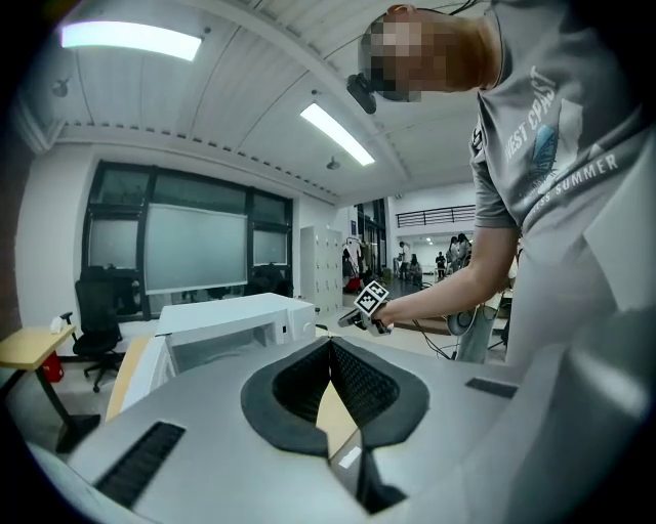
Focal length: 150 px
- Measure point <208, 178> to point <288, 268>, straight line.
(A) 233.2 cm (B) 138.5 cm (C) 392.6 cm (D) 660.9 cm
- A
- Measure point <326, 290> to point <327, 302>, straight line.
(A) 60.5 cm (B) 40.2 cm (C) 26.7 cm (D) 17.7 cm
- C
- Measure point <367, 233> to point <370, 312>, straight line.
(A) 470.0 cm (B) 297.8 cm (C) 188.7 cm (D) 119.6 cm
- A
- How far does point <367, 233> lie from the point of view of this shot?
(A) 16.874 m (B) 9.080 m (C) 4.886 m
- C
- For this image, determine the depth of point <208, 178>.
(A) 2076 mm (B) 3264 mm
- A
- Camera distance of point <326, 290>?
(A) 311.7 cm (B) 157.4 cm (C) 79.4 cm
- A
